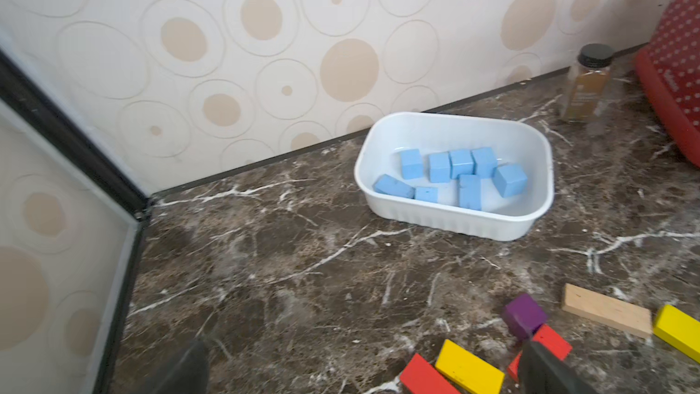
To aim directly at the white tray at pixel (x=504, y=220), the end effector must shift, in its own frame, down.
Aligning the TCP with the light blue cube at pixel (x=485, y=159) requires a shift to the right.
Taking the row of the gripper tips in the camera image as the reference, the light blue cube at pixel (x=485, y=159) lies above it.
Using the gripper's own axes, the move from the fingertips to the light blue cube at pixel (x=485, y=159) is 17.7 centimetres to the right, 9.1 centimetres down and 35.3 centimetres forward.
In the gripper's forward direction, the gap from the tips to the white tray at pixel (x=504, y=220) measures 23.4 centimetres.
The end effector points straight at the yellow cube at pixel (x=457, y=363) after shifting 9.4 centimetres to the right and 20.5 centimetres down.
